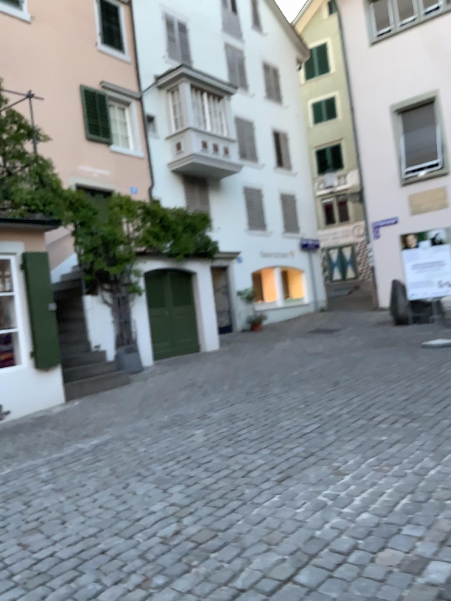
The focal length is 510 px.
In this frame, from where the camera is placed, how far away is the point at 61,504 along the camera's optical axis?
143 inches

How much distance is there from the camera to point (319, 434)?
4555 mm

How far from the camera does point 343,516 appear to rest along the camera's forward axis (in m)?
2.93

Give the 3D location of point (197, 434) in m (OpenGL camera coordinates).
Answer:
(-0.27, -1.37, -4.94)

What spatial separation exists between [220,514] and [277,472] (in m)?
0.73

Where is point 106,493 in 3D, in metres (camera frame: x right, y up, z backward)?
(-0.88, -1.47, -3.74)

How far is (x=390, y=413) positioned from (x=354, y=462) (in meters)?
1.25

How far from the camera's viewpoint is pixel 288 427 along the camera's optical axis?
4.88 meters

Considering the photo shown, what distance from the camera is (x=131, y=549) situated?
2.83m

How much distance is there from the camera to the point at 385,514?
2.90 metres

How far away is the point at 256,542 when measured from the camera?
9.02ft

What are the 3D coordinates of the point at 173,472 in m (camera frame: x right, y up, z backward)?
(-0.40, -1.40, -3.98)

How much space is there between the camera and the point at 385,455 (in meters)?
3.84

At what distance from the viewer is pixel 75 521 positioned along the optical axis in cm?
332
